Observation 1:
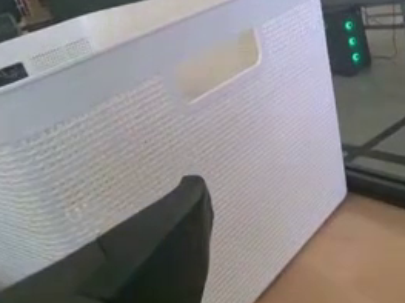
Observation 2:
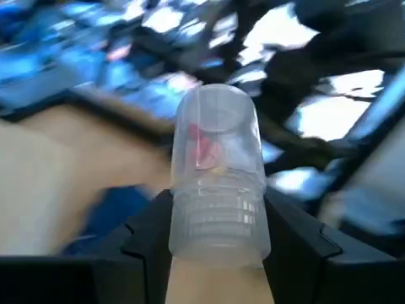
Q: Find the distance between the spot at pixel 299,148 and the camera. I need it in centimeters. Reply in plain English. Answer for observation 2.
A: About 29.8 centimetres from the camera.
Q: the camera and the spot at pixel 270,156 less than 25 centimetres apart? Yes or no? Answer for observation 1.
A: No
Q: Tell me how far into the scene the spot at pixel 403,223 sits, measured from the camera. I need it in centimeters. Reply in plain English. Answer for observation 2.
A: Looks like 72.3 centimetres.
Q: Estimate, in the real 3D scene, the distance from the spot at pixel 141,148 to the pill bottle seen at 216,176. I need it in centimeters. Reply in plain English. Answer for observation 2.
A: ~64.6 centimetres
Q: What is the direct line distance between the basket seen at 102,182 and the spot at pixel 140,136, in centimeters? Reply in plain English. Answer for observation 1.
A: Around 3.4 centimetres, point to point.
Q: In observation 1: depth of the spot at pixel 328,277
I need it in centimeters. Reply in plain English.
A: The spot at pixel 328,277 sits about 37.8 centimetres away.
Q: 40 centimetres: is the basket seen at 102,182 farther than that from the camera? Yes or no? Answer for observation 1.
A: No
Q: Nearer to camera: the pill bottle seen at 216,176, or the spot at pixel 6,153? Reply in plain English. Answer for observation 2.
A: It looks like the pill bottle seen at 216,176 is nearer.
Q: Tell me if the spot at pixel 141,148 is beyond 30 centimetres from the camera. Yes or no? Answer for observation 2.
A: Yes
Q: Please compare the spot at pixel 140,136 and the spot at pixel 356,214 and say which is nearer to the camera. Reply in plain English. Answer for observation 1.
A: Should be the spot at pixel 140,136.
